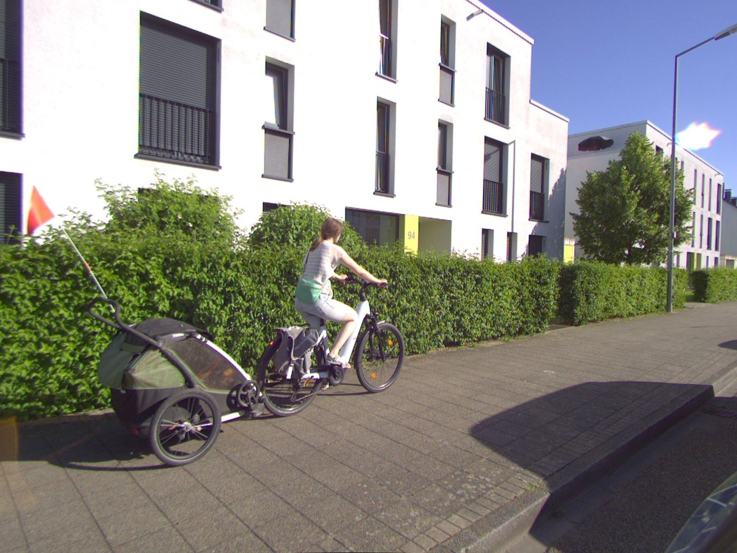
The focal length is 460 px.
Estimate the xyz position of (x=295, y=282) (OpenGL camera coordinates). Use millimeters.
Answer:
(-649, -49, -4053)

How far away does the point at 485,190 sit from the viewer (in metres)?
14.9

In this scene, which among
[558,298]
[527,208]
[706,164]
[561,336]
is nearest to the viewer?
[561,336]

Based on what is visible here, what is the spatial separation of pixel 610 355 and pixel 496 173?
29.4 feet

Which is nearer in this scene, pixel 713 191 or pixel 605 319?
pixel 605 319

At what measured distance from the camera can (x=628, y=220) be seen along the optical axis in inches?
643

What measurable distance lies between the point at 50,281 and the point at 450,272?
17.7 feet

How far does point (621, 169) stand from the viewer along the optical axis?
1744 cm

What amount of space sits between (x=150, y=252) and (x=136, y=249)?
0.40ft

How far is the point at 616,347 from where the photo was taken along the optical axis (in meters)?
8.13

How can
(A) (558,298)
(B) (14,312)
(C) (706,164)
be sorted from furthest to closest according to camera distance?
(C) (706,164) → (A) (558,298) → (B) (14,312)

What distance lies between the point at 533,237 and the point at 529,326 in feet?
27.3

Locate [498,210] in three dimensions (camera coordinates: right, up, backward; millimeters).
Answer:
(4359, 2141, -15457)

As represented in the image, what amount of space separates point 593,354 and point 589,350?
15 centimetres

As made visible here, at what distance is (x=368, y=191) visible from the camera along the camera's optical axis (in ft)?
36.5

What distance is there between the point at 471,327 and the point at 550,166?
11.9 meters

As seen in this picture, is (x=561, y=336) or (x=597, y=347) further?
(x=561, y=336)

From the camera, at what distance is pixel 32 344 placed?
3741 mm

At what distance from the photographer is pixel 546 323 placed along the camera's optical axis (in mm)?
9874

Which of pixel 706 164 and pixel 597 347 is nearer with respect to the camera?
pixel 597 347

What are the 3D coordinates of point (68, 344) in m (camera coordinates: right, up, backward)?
(-2.62, -0.57, -3.92)

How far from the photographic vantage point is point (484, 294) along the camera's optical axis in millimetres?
8095

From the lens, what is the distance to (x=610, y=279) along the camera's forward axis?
1207cm
